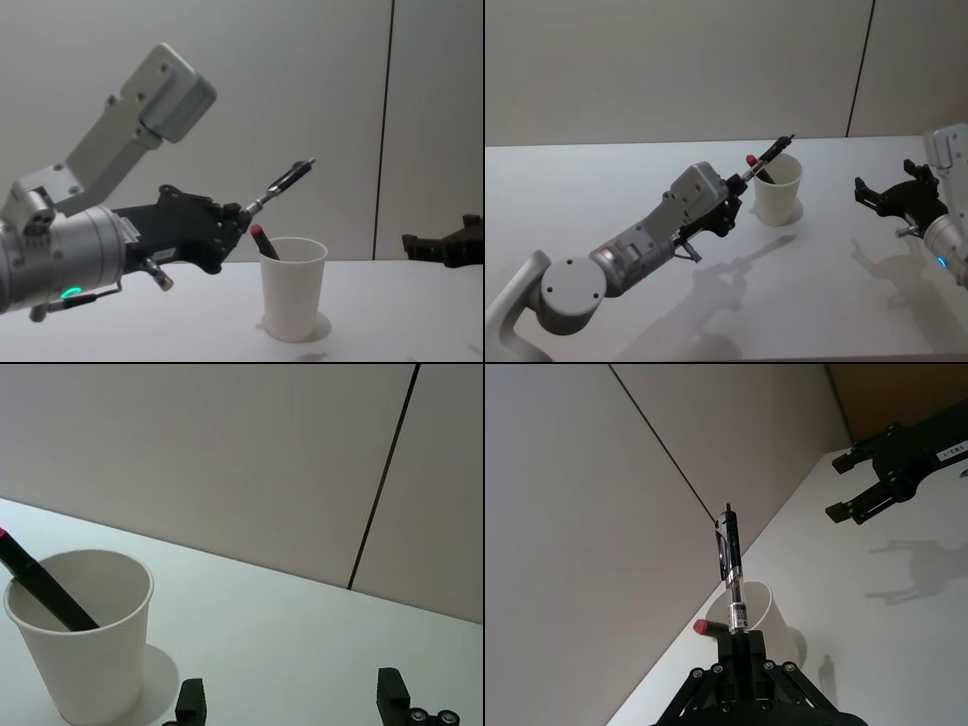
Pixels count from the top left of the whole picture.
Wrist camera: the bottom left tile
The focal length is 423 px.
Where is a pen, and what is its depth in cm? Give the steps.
Position in the image: (43, 586)
Edge pixels: (28, 591), (48, 572)
Size in the image = √((48 − 28)² + (591 − 572)²) = 28 px
Real size ≈ 1.7 cm
Distance from the camera = focal length × real size / size in the image = 423 × 1.7 / 28 = 25.7 cm
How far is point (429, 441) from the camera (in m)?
0.39
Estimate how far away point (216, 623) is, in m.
0.43
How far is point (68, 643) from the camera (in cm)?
24.7
